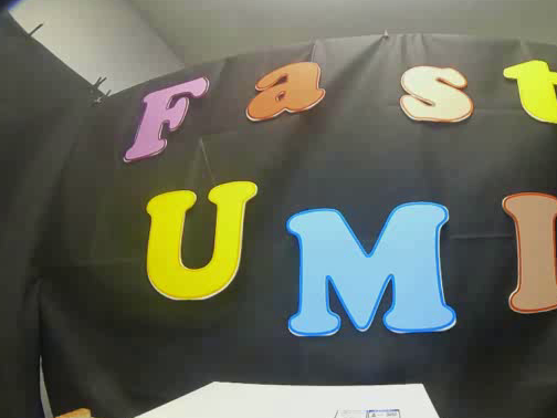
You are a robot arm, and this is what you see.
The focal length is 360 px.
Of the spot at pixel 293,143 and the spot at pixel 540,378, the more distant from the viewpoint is the spot at pixel 293,143.
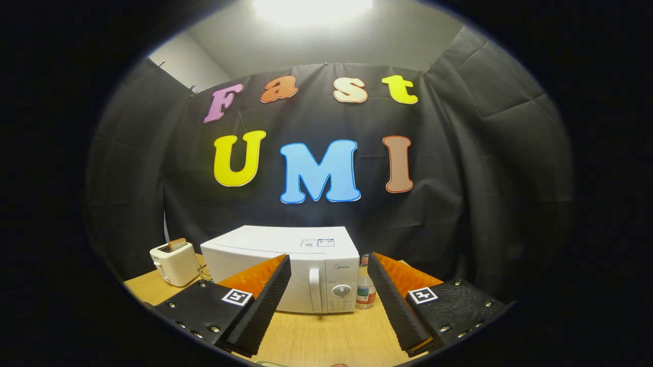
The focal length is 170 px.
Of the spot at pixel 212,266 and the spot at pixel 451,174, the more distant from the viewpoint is the spot at pixel 451,174.
